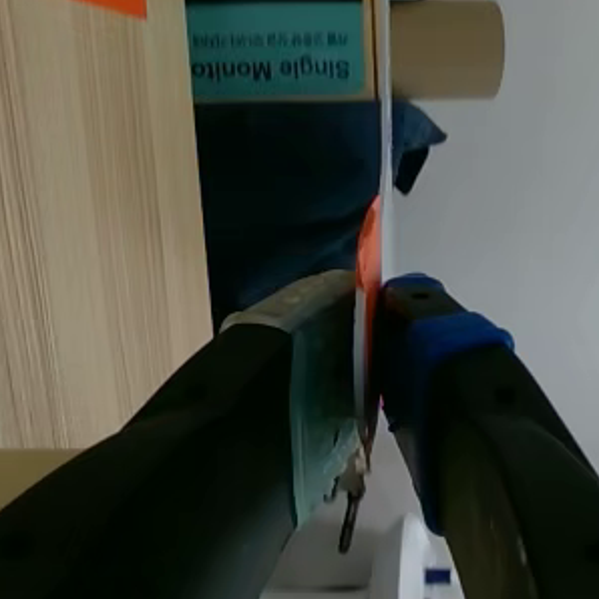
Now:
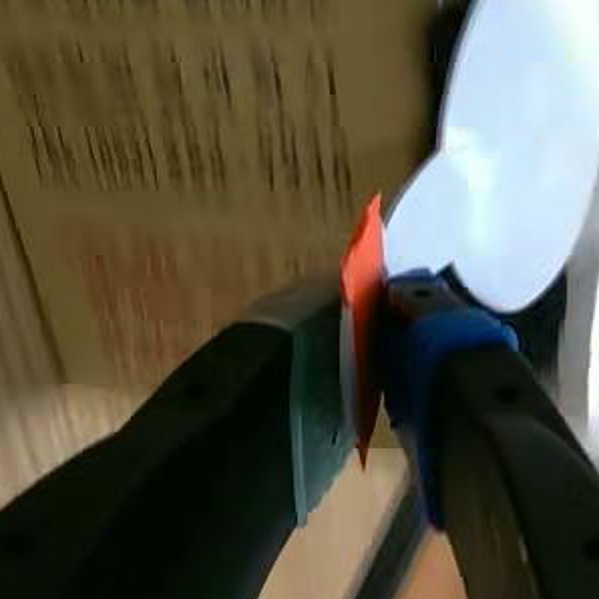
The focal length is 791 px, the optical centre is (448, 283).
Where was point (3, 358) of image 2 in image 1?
out of view
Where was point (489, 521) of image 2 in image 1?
on the gripper
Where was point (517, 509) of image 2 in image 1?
on the gripper
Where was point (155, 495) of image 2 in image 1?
on the gripper
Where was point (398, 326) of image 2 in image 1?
on the gripper
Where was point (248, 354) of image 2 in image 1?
on the gripper
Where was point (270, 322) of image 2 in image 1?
on the gripper
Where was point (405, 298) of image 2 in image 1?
on the gripper
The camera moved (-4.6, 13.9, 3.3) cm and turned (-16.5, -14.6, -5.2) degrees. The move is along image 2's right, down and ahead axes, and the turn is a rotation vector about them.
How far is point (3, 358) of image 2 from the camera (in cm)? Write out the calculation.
In image 1: out of view, so can't triangulate
Depth by eye ~ 18.2 cm
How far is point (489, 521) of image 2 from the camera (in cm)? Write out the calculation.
In image 1: it moves with the camera, so can't triangulate
Depth by eye ~ 7.9 cm
